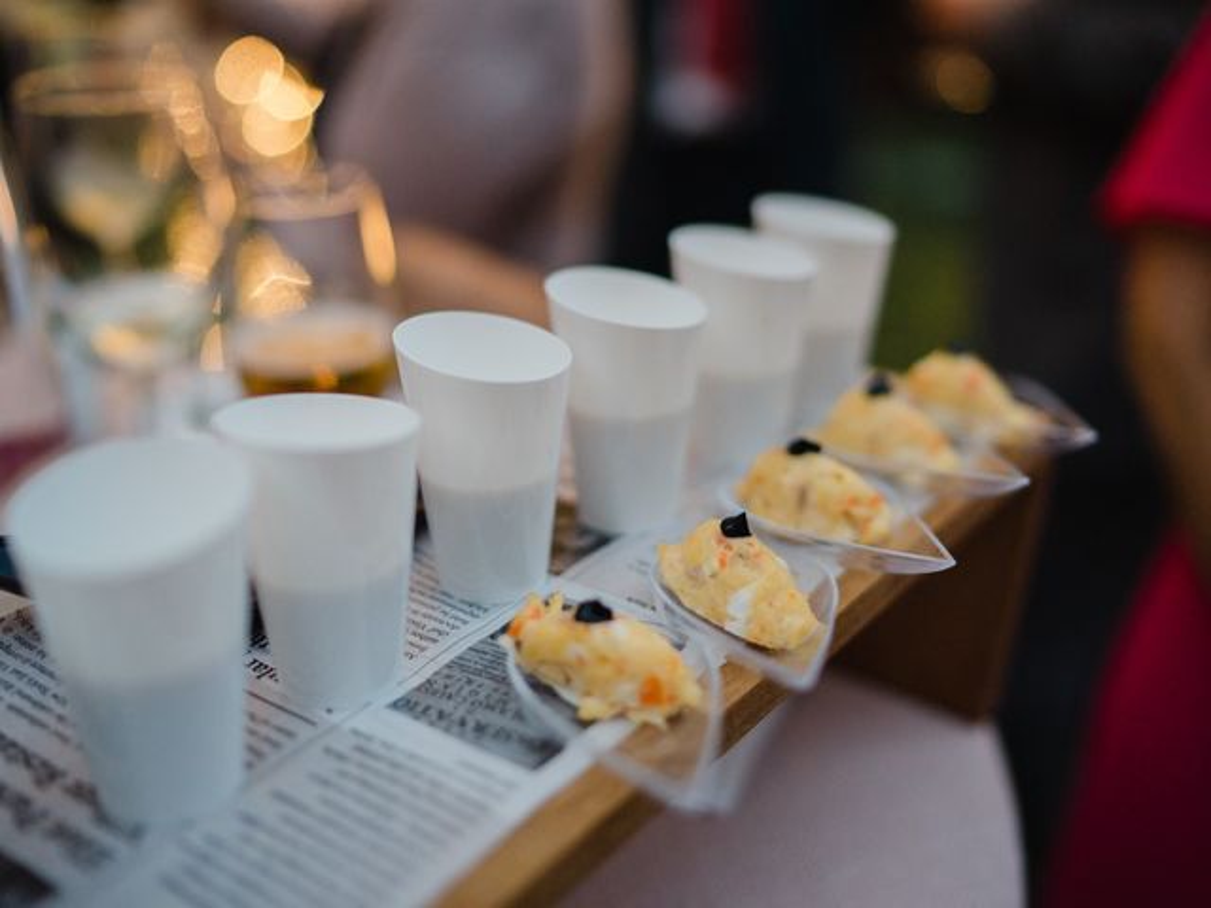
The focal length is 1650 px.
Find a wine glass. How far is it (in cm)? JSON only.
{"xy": [123, 212], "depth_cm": 70.3}
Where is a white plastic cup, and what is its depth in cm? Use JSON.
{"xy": [330, 534], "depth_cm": 40.6}
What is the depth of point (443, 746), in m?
0.417
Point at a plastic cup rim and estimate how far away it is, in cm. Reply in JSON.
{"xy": [316, 437], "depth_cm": 41.6}
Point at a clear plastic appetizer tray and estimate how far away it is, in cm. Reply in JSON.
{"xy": [858, 555], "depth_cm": 48.3}
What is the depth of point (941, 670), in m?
0.648
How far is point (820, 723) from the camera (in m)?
0.642
